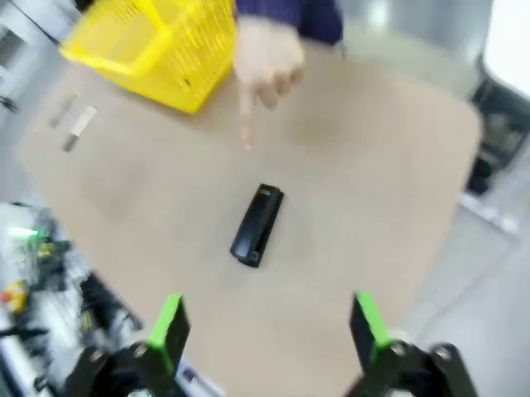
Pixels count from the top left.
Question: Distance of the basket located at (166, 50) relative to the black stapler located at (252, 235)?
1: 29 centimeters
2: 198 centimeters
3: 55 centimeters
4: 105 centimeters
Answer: 1: 29 centimeters

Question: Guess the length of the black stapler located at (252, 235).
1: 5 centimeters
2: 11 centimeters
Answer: 2: 11 centimeters

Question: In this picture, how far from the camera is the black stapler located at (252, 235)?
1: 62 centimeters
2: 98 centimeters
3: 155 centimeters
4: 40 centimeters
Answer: 4: 40 centimeters

